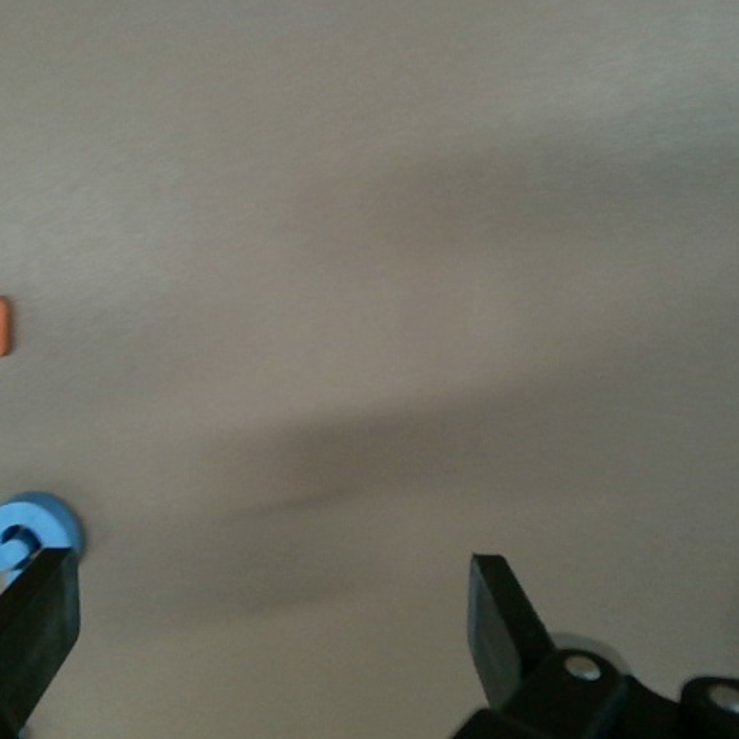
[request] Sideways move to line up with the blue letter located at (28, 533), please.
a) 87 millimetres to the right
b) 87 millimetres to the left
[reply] b
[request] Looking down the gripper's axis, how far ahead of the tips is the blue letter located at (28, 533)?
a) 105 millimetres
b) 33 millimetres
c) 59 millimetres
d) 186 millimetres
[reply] c
